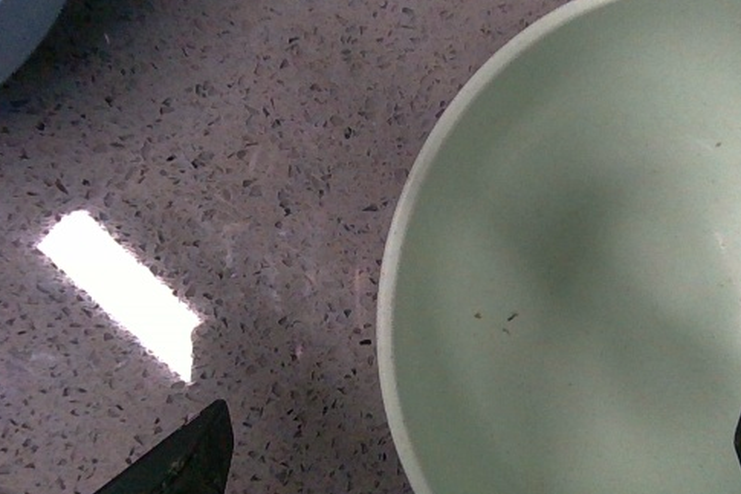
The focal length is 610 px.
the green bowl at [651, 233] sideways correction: Right: 5.4 centimeters.
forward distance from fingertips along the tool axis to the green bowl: 7.3 centimeters.
